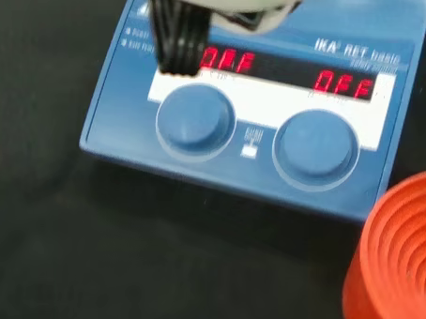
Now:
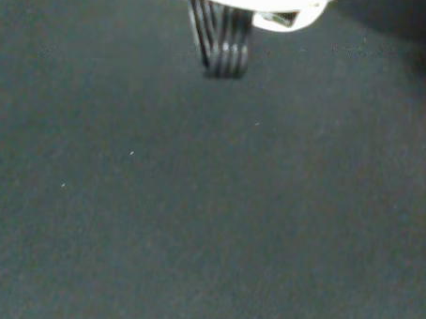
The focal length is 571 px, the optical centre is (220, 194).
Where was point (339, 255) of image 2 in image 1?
out of view
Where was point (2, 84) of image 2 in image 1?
out of view
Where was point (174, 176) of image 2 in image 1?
out of view
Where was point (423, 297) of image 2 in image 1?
out of view
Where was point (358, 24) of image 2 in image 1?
[274, 252]
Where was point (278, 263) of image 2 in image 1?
out of view
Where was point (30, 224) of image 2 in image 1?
out of view
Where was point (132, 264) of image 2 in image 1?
out of view
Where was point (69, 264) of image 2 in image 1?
out of view
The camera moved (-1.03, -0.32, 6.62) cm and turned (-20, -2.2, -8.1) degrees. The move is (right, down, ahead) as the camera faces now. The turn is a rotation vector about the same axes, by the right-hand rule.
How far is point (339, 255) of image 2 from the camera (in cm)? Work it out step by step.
In image 1: out of view, so can't triangulate
Depth by eye ≈ 19.6 cm
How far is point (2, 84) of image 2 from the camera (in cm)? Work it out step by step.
In image 1: out of view, so can't triangulate
Depth by eye ≈ 20.8 cm
